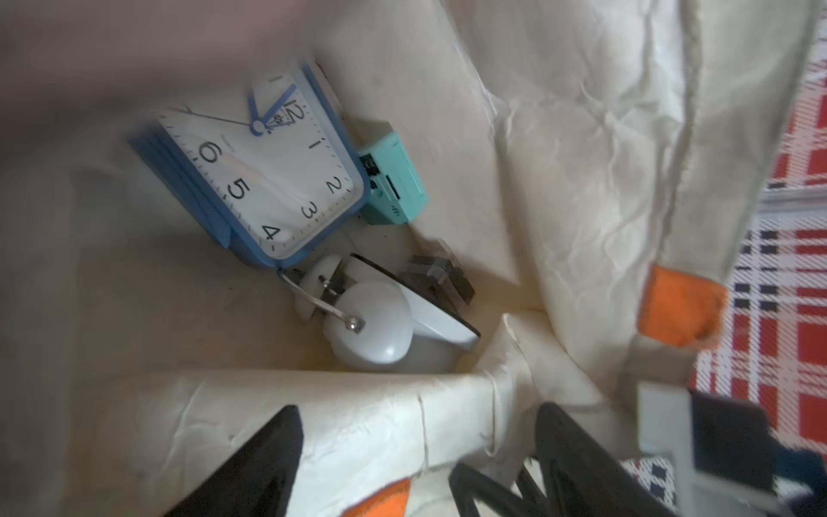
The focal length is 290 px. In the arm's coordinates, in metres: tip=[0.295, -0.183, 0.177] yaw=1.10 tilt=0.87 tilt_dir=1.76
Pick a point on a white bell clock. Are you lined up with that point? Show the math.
White bell clock: pixel (376, 331)
Where the gripper would land if lowered straight down: (335, 371)
Offset right in the image ≈ 0.023 m
Offset up in the image ≈ 0.014 m
Image right, in the arm's axes = (cos(yaw), sin(yaw)) = (cos(1.10), sin(1.10)) = (0.454, 0.891)
Image up, in the arm's axes = (-sin(yaw), cos(yaw)) = (-0.891, 0.454)
Move = offset right × image right + offset up × image up = 0.023 × (0.454, 0.891) + 0.014 × (-0.891, 0.454) = (-0.002, 0.027) m
Target = tip + move = (0.295, -0.183) + (-0.002, 0.027) = (0.293, -0.156) m
Distance to move = √((-0.002)² + 0.027²) = 0.027 m
Lined up (within 0.02 m)? 0.027 ≥ 0.02, so no
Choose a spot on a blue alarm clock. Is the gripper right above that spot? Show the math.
Blue alarm clock: pixel (268, 179)
Where the gripper would land if lowered straight down: (335, 371)
Offset right in the image ≈ -0.010 m
Offset up in the image ≈ 0.098 m
Image right, in the arm's axes = (cos(yaw), sin(yaw)) = (cos(1.10), sin(1.10)) = (0.454, 0.891)
Image up, in the arm's axes = (-sin(yaw), cos(yaw)) = (-0.891, 0.454)
Move = offset right × image right + offset up × image up = -0.010 × (0.454, 0.891) + 0.098 × (-0.891, 0.454) = (-0.092, 0.036) m
Target = tip + move = (0.295, -0.183) + (-0.092, 0.036) = (0.203, -0.147) m
Distance to move = √((-0.092)² + 0.036²) = 0.099 m
Lined up (within 0.02 m)? 0.099 ≥ 0.02, so no
